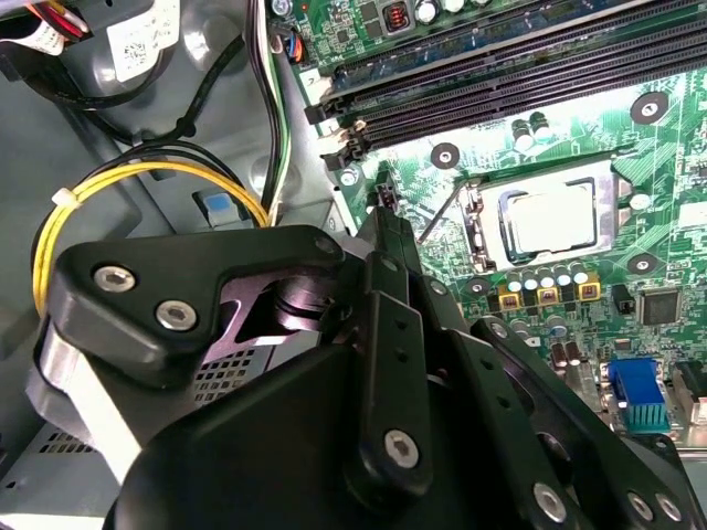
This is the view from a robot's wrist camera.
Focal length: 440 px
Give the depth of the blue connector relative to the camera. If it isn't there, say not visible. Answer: About 22.4 centimeters.
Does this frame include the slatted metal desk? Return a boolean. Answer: False
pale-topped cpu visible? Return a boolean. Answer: True
